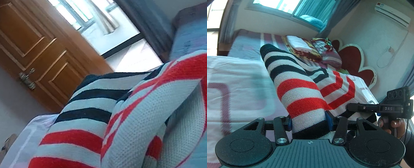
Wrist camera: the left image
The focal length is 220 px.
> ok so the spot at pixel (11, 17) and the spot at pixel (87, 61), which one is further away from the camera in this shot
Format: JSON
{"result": "spot at pixel (87, 61)"}
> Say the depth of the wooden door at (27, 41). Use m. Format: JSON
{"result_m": 2.08}
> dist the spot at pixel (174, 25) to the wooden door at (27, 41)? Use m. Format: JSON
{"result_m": 1.35}
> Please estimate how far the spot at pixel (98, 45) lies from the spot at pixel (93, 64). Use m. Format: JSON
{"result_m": 1.30}
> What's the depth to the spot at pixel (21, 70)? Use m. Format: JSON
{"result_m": 1.98}
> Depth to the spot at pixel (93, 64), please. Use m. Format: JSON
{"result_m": 2.51}
